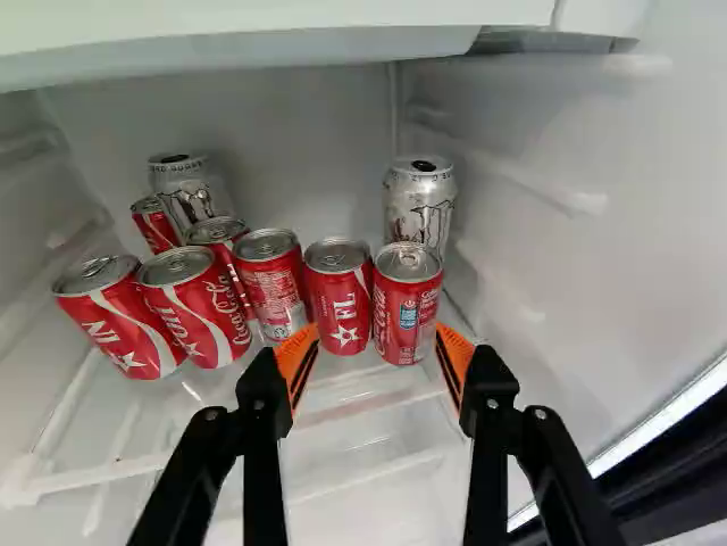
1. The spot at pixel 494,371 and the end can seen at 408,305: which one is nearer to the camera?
The spot at pixel 494,371
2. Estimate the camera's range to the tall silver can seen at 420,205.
Roughly 22.4 centimeters
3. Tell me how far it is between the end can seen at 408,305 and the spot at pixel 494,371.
Roughly 8.5 centimeters
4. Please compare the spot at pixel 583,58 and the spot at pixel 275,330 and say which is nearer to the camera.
The spot at pixel 583,58
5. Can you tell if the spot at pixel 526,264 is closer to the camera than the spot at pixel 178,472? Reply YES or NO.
NO
